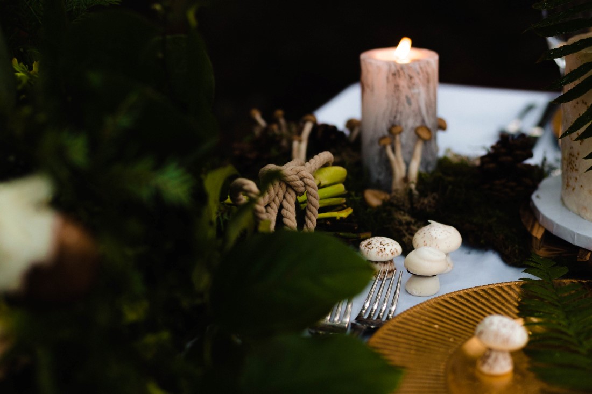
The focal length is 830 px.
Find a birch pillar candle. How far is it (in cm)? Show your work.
Pixel: (397, 107)
Edge pixels: (388, 190), (403, 38)
Span in the image = √((403 - 388)² + (190 - 38)²) = 153 px
Actual span ≈ 14.2 cm
Depth = focal length · actual span / span in the image = 830 · 14.2 / 153 = 77.0 cm
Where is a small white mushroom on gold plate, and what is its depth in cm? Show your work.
Pixel: (499, 343)
Edge pixels: (492, 374), (505, 316)
Span in the image = √((505 - 492)² + (374 - 316)²) = 59 px
Actual span ≈ 3.7 cm
Depth = focal length · actual span / span in the image = 830 · 3.7 / 59 = 52.1 cm
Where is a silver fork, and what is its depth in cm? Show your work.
Pixel: (375, 301)
Edge pixels: (362, 330), (401, 271)
Span in the image = √((401 - 362)² + (330 - 271)²) = 71 px
Actual span ≈ 5.1 cm
Depth = focal length · actual span / span in the image = 830 · 5.1 / 71 = 59.6 cm
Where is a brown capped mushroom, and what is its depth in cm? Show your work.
Pixel: (417, 153)
Edge pixels: (410, 186), (424, 126)
Span in the image = √((424 - 410)² + (186 - 126)²) = 62 px
Actual span ≈ 5.7 cm
Depth = focal length · actual span / span in the image = 830 · 5.7 / 62 = 76.3 cm
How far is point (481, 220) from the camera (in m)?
0.70
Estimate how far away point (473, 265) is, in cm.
66.9
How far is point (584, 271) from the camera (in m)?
0.64
